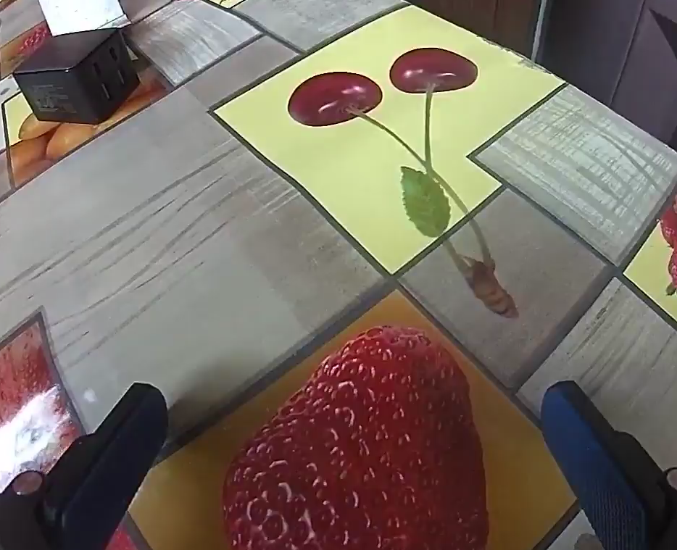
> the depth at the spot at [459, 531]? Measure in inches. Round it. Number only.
4
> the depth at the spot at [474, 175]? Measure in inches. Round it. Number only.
6
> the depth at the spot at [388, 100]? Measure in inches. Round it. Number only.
7
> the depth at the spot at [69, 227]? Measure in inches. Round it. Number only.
6
